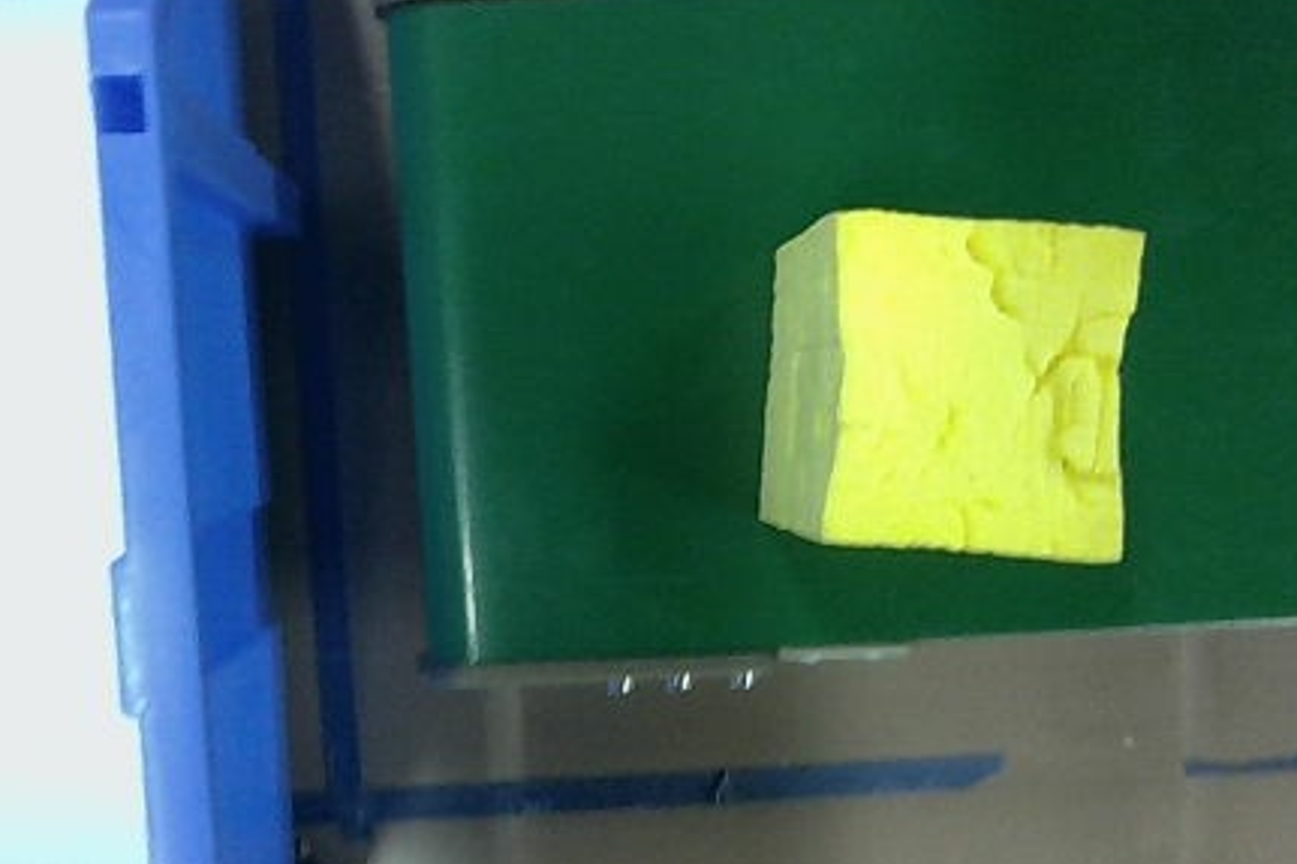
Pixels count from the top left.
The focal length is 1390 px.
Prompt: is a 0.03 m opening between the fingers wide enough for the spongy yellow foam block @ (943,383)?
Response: nope

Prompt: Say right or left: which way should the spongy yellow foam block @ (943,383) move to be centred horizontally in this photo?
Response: left

